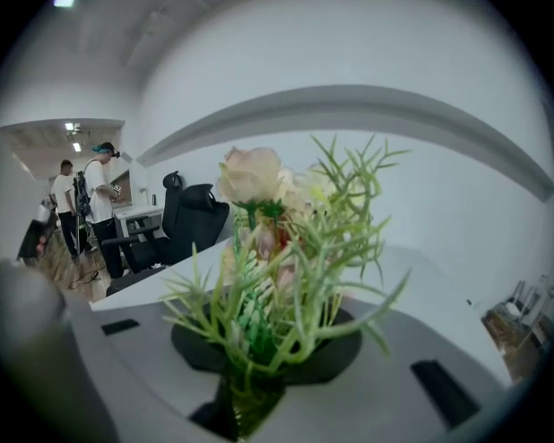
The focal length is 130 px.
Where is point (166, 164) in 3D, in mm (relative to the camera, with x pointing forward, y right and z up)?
(1241, -1299, 669)

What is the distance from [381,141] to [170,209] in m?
1.67

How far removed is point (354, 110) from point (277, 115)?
43.5cm

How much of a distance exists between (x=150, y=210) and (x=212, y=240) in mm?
1251

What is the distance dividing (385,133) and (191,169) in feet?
4.75

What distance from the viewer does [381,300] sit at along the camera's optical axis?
0.28m

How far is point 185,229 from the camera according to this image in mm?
819

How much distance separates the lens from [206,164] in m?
0.98

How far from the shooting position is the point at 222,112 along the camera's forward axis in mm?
671

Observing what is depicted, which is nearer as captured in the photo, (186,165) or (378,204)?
(378,204)

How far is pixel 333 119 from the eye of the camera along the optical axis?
58.6 cm

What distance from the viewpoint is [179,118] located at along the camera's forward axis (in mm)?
793

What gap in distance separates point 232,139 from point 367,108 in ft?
2.79

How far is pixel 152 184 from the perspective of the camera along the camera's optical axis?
1.48m

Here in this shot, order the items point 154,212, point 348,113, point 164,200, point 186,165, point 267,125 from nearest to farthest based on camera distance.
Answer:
point 348,113 → point 267,125 → point 186,165 → point 154,212 → point 164,200

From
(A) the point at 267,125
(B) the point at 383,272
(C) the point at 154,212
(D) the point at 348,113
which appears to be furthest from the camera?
(C) the point at 154,212

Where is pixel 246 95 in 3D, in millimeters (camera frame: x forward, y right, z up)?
(564, -158, 687)

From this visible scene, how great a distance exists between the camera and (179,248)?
2.586ft

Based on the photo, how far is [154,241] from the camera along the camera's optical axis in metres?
0.82

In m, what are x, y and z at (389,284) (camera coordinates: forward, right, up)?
(0.347, 0.366, -0.206)

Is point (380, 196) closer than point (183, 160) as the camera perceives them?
Yes

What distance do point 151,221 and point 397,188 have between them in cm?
228.4

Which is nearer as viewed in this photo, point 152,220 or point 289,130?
point 289,130
